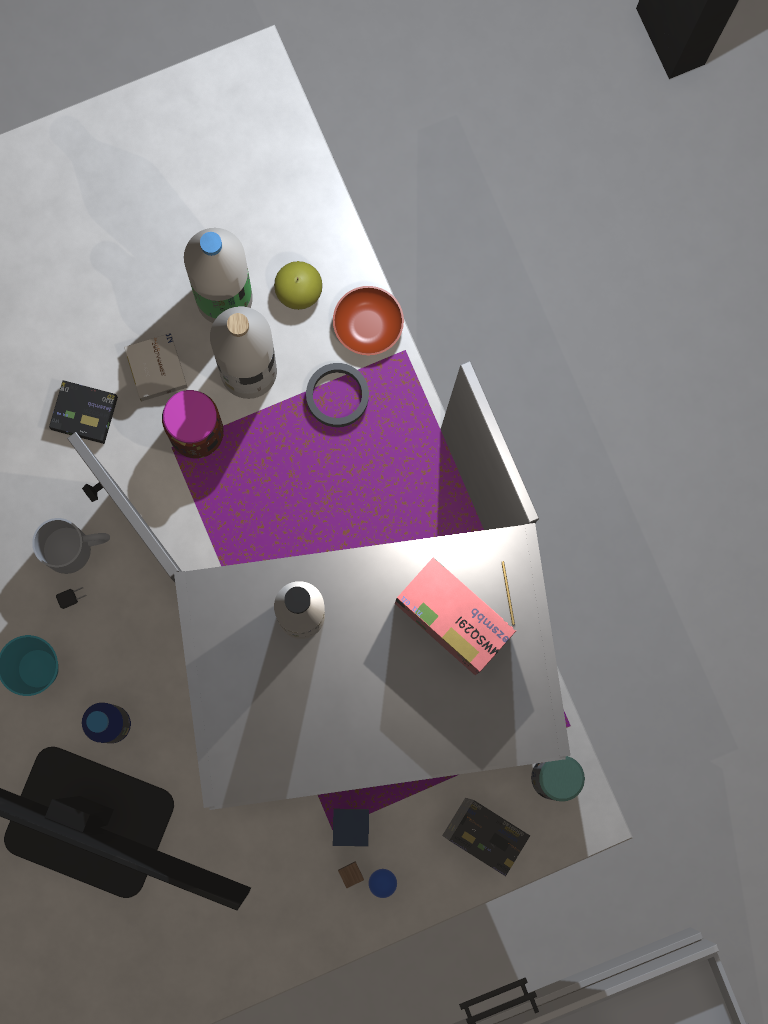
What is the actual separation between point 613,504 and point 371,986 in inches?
42.55

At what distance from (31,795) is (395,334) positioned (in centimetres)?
89.0

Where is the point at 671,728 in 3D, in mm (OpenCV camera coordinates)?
(580, 436, 3709)

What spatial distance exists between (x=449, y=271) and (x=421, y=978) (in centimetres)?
143.5

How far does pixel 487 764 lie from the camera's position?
2.312 meters

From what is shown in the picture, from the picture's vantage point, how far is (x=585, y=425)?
3.788 metres

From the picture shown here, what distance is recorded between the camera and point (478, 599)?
2256 millimetres

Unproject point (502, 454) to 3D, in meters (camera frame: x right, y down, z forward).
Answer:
(0.152, -0.074, 2.365)

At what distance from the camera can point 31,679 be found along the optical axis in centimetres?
277.4

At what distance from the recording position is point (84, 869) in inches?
107.57

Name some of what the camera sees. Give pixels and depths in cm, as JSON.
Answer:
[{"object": "mug", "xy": [64, 545], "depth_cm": 280.2}]

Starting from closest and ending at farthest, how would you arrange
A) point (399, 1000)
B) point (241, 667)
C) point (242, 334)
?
point (241, 667) < point (242, 334) < point (399, 1000)

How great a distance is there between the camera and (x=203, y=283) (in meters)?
2.625

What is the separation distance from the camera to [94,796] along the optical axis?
2747 millimetres

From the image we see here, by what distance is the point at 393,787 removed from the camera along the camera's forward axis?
2.769 m

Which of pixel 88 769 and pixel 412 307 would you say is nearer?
pixel 88 769

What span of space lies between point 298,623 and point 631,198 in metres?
1.962

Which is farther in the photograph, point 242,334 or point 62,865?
point 62,865
